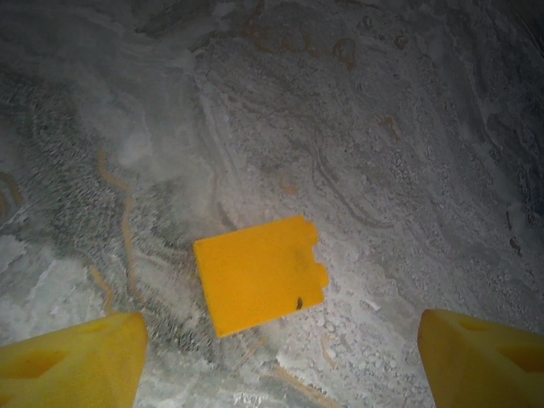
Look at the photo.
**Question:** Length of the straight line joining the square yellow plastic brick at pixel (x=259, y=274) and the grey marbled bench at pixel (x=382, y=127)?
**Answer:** 10.1 cm

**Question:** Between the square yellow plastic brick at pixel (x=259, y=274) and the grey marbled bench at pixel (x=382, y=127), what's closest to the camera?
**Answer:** the square yellow plastic brick

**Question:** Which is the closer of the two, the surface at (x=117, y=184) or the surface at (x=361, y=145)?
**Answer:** the surface at (x=117, y=184)

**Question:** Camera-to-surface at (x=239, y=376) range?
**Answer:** 13.7 cm

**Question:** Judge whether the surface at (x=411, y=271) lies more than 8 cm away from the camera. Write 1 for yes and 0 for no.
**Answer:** 1

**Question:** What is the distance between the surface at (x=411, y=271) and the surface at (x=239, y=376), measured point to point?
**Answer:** 9.4 cm

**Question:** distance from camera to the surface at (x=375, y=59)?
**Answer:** 16.9 cm

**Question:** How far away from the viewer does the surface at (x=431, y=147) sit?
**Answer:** 17.3 cm

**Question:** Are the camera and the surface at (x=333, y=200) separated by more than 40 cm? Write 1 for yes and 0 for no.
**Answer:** 0

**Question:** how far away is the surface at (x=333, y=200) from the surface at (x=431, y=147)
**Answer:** 6.3 cm

